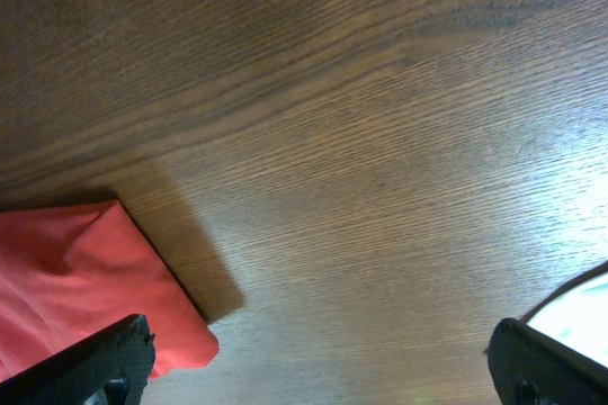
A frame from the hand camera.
The left/right gap between the gripper fingers and the red cloth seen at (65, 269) measures 6.0 inches to the left.
The along-axis distance from the fingertips to the red cloth works out to 4.2 inches.
